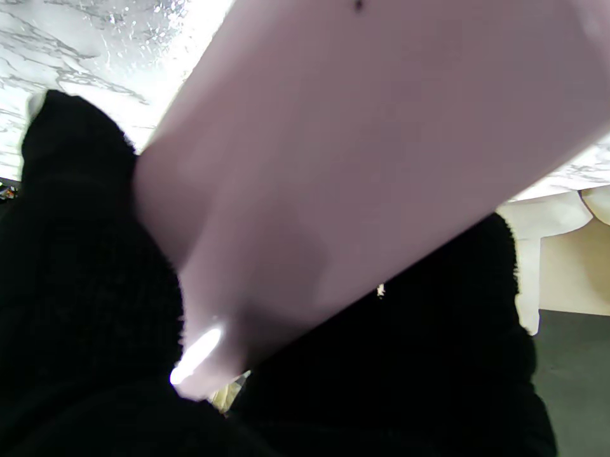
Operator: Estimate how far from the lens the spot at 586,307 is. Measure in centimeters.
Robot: approx. 43.8 cm
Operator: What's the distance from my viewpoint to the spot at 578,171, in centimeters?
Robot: approx. 31.4 cm
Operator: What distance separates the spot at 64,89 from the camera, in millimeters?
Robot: approx. 347 mm
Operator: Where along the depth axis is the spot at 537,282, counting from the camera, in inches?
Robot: approx. 19.5 in
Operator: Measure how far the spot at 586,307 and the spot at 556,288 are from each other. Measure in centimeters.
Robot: approx. 4.4 cm
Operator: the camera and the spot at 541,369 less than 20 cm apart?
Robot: no
